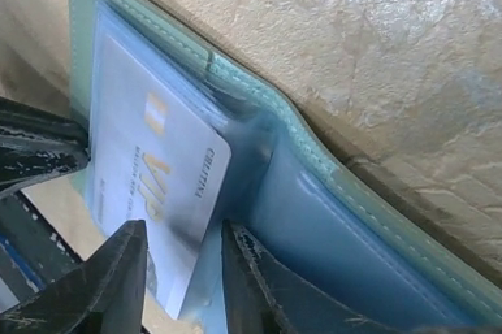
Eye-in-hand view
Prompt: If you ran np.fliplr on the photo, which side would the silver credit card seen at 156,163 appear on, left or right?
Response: Right

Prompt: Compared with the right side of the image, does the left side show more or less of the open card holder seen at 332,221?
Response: Less

